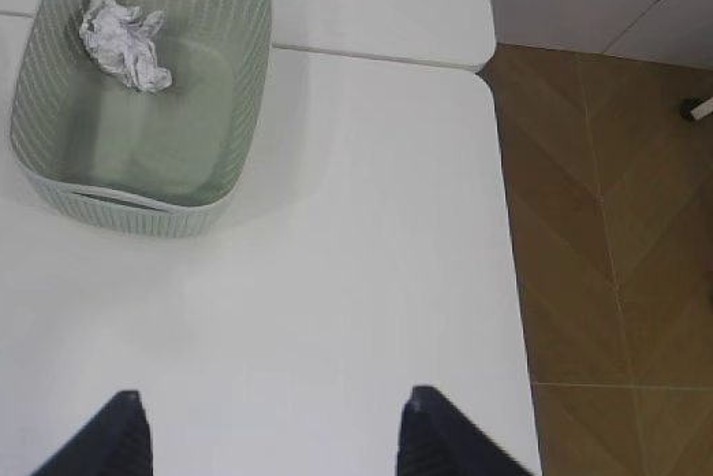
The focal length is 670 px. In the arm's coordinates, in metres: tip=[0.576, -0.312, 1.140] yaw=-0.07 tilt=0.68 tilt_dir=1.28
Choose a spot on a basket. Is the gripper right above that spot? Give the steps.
Basket: at (59, 144)
Where the gripper would land: (174, 424)
Gap right in the picture ~ -0.089 m
Gap up in the picture ~ 0.204 m
Picture right, in the arm's axes = (cos(yaw), sin(yaw)) = (cos(-0.07), sin(-0.07)) = (0.998, -0.070)
Picture up, in the arm's axes = (-sin(yaw), cos(yaw)) = (0.070, 0.998)
Move = gap right * picture right + gap up * picture up = -0.089 * (0.998, -0.070) + 0.204 * (0.070, 0.998) = (-0.075, 0.210) m
New position = tip + move = (0.576, -0.312) + (-0.075, 0.210) = (0.501, -0.102) m
Length of the move = sqrt((-0.075)**2 + 0.210**2) = 0.223 m
Lined up (within 0.02 m)? 0.223 >= 0.02, so no
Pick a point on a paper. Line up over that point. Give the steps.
Paper: at (124, 36)
Where the gripper would land: (174, 424)
Gap right in the picture ~ -0.042 m
Gap up in the picture ~ 0.276 m
Picture right, in the arm's axes = (cos(yaw), sin(yaw)) = (cos(-0.07), sin(-0.07)) = (0.998, -0.070)
Picture up, in the arm's axes = (-sin(yaw), cos(yaw)) = (0.070, 0.998)
Move = gap right * picture right + gap up * picture up = -0.042 * (0.998, -0.070) + 0.276 * (0.070, 0.998) = (-0.023, 0.278) m
New position = tip + move = (0.576, -0.312) + (-0.023, 0.278) = (0.553, -0.034) m
Length of the move = sqrt((-0.023)**2 + 0.278**2) = 0.279 m
Lined up already (within 0.02 m)? 0.279 >= 0.02, so no
